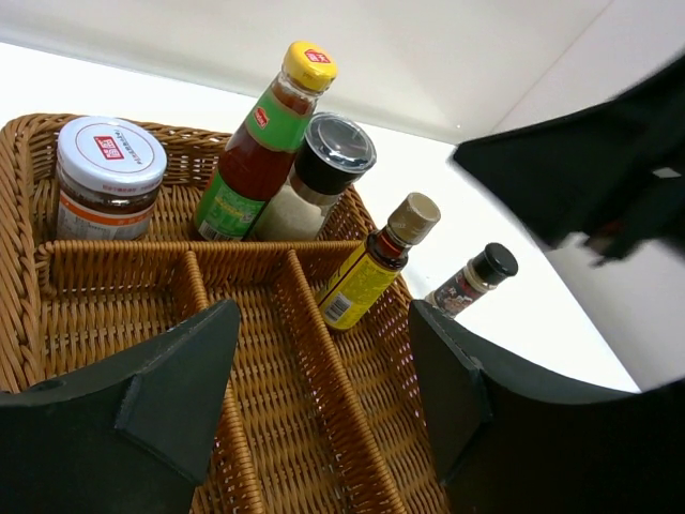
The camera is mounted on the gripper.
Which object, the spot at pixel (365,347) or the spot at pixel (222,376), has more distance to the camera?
spot at pixel (365,347)

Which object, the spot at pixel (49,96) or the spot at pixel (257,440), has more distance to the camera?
spot at pixel (49,96)

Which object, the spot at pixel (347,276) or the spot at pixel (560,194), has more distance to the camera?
spot at pixel (347,276)

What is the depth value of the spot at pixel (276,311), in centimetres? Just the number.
36.6

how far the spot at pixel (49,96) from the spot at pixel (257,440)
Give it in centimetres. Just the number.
37.0

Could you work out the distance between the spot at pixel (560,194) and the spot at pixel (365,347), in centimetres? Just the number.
23.9

